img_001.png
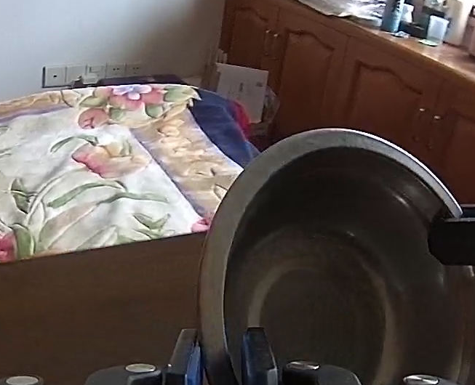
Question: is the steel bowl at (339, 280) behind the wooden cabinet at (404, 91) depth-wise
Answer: No

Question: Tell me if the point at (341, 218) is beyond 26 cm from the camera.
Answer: No

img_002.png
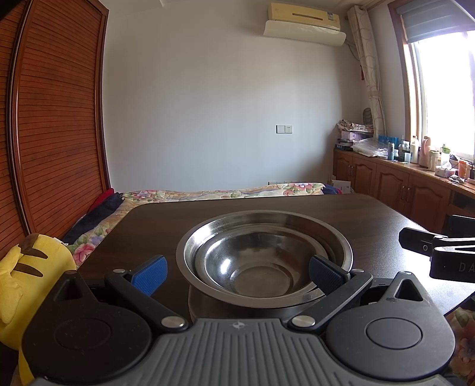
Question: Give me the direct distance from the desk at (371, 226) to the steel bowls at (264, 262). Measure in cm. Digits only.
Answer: 29.4

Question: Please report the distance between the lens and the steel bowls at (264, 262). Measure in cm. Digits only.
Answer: 24.9

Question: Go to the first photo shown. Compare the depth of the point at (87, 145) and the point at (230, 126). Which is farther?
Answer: point at (230, 126)

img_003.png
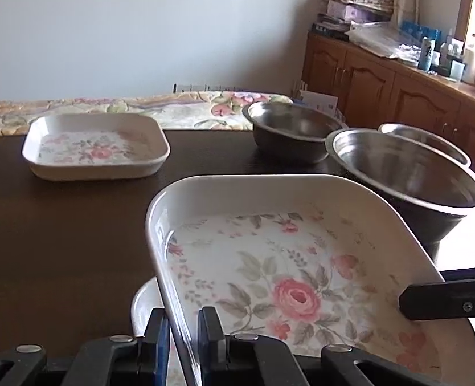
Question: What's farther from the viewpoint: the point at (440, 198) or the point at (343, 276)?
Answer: point at (440, 198)

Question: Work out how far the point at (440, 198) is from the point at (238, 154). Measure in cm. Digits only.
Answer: 23.2

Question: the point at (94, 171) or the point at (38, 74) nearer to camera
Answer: point at (94, 171)

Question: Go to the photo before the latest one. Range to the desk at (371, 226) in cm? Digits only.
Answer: 40.7

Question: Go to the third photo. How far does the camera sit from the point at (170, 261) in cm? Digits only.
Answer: 18.2

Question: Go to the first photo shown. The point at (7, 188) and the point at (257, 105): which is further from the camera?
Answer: point at (257, 105)

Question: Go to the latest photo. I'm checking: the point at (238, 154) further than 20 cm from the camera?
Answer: Yes

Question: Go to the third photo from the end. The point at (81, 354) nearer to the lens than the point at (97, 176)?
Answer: Yes

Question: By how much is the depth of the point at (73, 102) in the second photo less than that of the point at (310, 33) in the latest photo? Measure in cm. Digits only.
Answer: 151.3

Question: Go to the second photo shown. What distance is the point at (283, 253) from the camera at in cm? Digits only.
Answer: 24.7

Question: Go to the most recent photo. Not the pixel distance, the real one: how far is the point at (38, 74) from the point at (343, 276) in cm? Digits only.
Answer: 211.4

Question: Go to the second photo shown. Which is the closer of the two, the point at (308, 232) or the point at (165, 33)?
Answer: point at (308, 232)

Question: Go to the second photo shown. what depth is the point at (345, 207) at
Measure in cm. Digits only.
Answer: 51.2

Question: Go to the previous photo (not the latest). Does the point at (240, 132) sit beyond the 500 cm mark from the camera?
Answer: No

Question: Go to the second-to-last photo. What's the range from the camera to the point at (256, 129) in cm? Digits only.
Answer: 215.2

